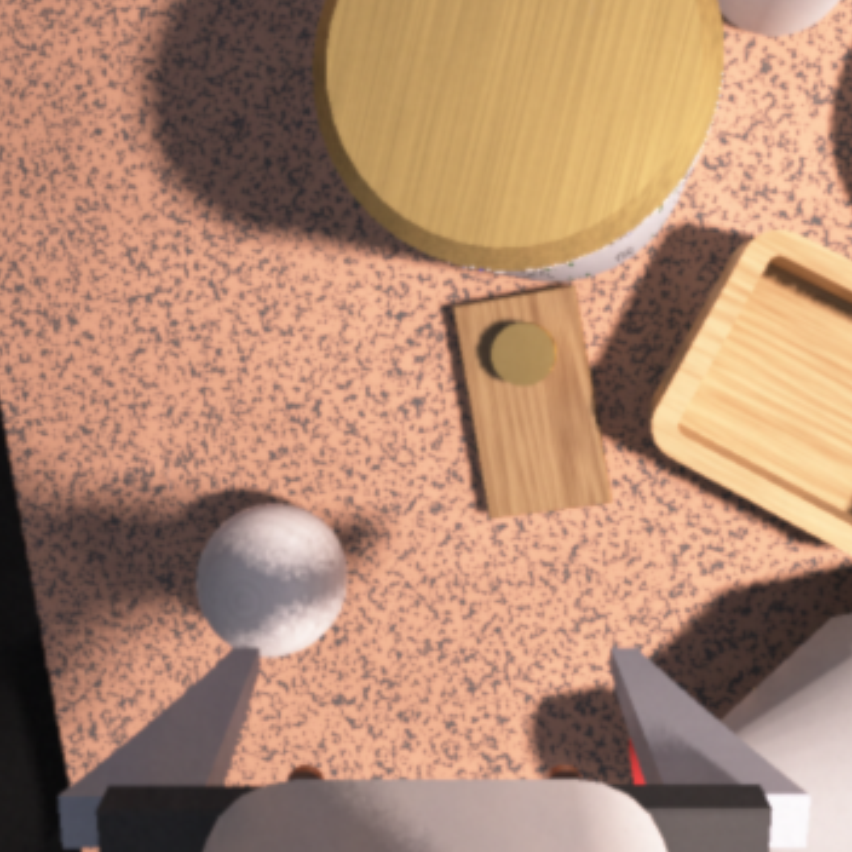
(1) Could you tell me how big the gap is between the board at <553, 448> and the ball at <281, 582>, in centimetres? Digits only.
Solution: 4
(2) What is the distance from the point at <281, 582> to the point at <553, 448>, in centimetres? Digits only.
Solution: 8
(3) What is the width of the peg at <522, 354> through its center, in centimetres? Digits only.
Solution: 2
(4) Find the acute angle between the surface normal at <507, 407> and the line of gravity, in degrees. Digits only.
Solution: 0
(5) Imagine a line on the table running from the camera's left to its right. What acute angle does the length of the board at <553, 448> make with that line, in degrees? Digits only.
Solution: 80
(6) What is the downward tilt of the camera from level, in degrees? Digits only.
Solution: 76
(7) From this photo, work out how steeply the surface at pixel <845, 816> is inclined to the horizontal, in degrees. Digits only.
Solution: 31
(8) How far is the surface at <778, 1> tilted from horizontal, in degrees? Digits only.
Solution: 87
